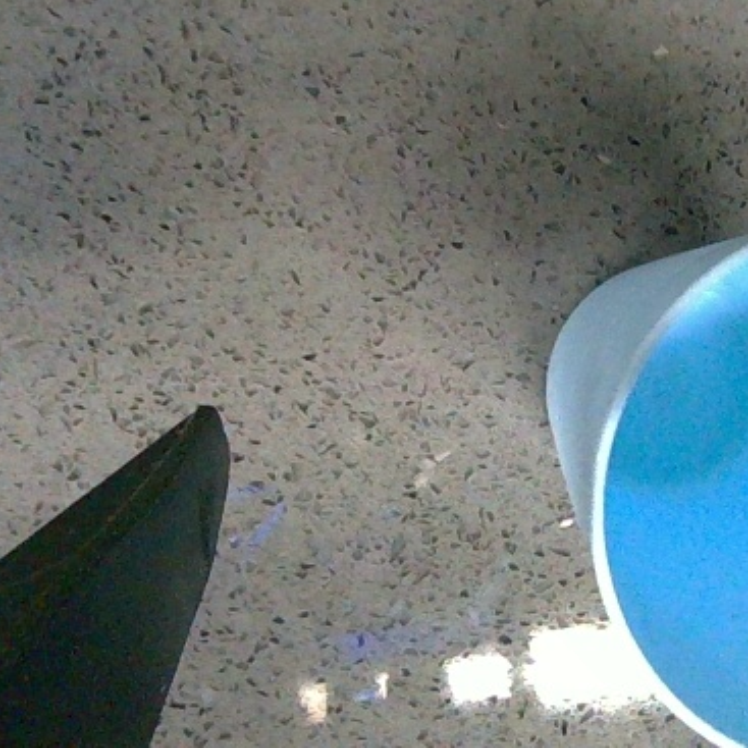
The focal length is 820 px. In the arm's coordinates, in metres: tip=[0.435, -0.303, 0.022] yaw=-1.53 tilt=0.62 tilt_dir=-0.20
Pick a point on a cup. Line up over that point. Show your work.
Cup: at (728, 380)
Spot straight below the gripper: (444, 391)
Error right in the picture: about 0.064 m
Error up in the picture: about 0.003 m
Picture right, in the arm's axes = (cos(yaw), sin(yaw)) = (cos(-1.53), sin(-1.53)) = (0.041, -0.999)
Picture up, in the arm's axes = (-sin(yaw), cos(yaw)) = (0.999, 0.041)
Move = error right * picture right + error up * picture up = 0.064 * (0.041, -0.999) + 0.003 * (0.999, 0.041) = (0.006, -0.064) m
Goal = tip + move = (0.435, -0.303) + (0.006, -0.064) = (0.441, -0.367) m
Length of the move = sqrt(0.006^2 + (-0.064)^2) = 0.064 m
Lined up before the move (within 0.02 m)? 0.064 >= 0.02, so no
